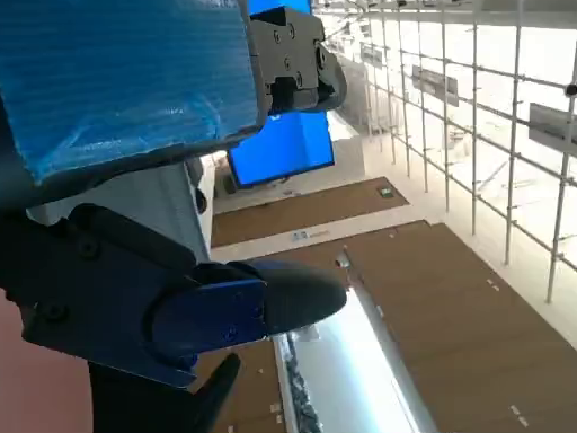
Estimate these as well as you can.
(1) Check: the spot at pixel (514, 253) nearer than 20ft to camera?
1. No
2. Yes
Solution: 2
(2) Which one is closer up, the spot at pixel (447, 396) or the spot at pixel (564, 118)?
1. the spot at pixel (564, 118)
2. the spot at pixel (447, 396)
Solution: 2
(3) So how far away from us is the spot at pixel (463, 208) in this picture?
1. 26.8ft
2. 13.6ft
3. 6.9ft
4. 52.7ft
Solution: 2
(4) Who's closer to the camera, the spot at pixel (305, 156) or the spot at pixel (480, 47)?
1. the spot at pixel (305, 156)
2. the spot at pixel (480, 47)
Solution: 1
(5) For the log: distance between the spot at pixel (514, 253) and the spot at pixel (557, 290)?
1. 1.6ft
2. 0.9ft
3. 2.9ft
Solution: 1
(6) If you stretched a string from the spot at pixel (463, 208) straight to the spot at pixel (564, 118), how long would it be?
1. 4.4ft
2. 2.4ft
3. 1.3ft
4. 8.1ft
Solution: 1
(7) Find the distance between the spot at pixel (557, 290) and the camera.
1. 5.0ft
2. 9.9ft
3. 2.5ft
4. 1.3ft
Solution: 2
